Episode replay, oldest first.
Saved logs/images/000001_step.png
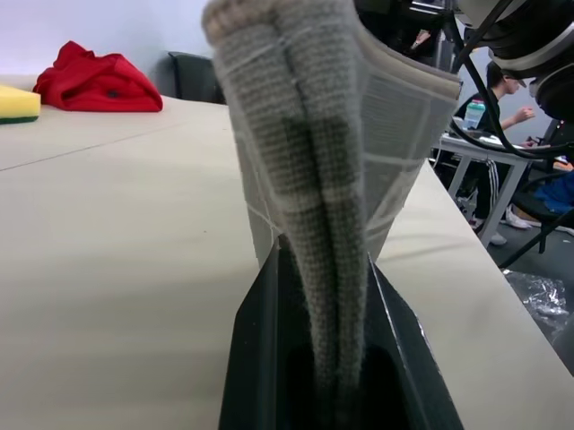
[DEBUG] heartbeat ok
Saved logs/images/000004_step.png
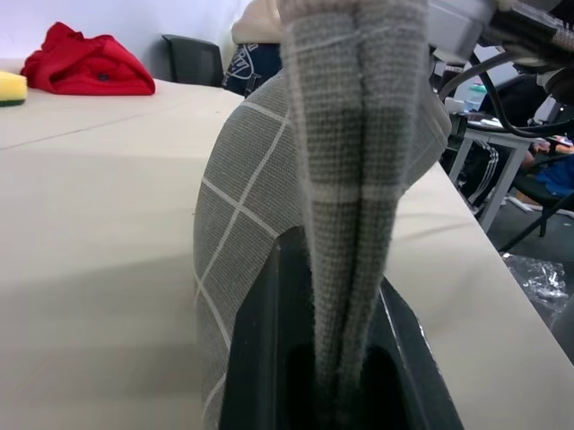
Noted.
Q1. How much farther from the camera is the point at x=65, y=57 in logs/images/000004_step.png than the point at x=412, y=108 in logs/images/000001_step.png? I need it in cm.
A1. 41 cm

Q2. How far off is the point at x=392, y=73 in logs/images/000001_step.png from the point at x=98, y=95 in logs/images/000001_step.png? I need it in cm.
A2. about 57 cm

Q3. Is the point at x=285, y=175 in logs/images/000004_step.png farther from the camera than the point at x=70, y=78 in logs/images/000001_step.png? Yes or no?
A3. no

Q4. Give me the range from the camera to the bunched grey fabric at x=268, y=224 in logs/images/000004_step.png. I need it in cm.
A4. about 10 cm

